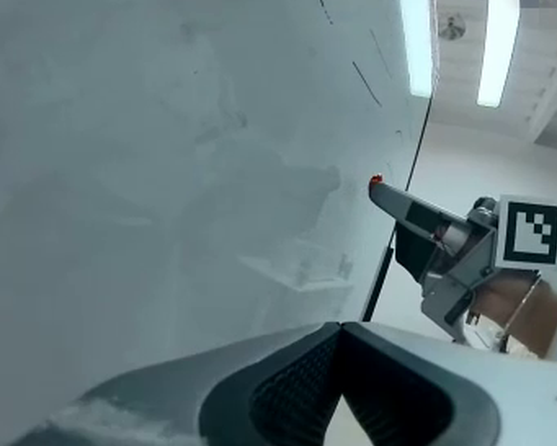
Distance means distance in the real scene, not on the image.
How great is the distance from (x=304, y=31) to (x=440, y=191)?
2.455m

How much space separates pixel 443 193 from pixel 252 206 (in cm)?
246.7

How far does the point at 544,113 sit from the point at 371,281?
2.361 m

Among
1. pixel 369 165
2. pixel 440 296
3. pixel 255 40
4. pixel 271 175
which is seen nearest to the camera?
pixel 255 40

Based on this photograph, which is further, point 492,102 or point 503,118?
point 503,118

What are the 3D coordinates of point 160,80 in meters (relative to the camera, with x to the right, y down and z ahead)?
(-0.053, -0.059, 0.095)

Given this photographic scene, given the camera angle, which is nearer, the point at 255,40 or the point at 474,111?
the point at 255,40

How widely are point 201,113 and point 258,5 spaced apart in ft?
0.238

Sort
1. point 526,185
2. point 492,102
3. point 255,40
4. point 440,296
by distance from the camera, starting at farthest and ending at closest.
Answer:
point 526,185, point 492,102, point 440,296, point 255,40

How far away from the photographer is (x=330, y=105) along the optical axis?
0.200 m

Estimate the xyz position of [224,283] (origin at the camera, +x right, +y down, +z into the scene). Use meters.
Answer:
(-0.037, 0.041, 0.169)

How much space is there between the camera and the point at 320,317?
345 millimetres

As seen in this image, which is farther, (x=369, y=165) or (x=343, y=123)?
(x=369, y=165)

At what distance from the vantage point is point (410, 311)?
195.3 centimetres

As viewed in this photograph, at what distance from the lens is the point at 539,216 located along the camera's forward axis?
0.451 ft

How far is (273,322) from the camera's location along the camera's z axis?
0.781 feet

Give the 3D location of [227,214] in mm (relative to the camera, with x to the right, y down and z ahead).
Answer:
(-31, -5, 153)

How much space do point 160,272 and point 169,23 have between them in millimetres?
117

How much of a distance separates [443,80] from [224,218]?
2.632m

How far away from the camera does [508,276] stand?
0.162m

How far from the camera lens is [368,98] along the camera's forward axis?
0.259 meters

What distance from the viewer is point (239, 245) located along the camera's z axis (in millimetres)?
169

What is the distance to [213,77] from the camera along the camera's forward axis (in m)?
0.112
